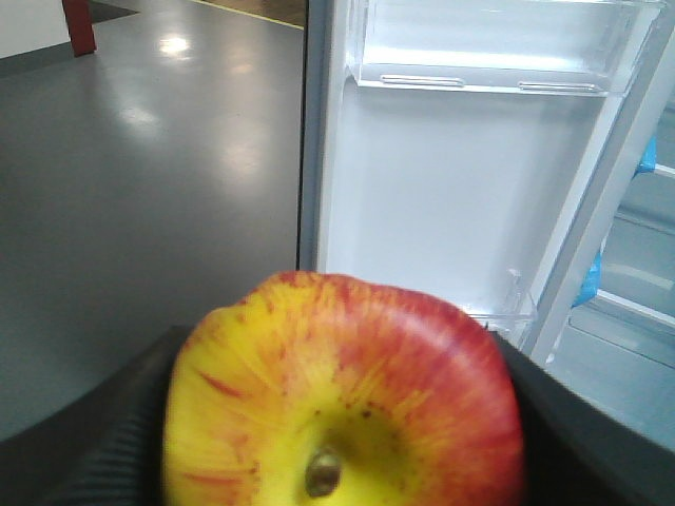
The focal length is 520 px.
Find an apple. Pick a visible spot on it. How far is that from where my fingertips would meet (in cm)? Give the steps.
Where the fingertips would meet: at (334, 372), depth: about 12.0 cm
Apple: at (348, 391), depth: about 8.9 cm
Ahead = object depth - fingertip depth = 8.9 - 12.0 = -3.1 cm
Right of the fingertips: about 0.2 cm
Down from the fingertips: about -0.5 cm
Distance = sqrt(ahead^2 + right^2 + down^2) = sqrt((-3.1)^2 + 0.2^2 + (-0.5)^2) = 3.1 cm
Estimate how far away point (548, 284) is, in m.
0.763
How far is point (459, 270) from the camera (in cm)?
74.0
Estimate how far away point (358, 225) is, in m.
0.678
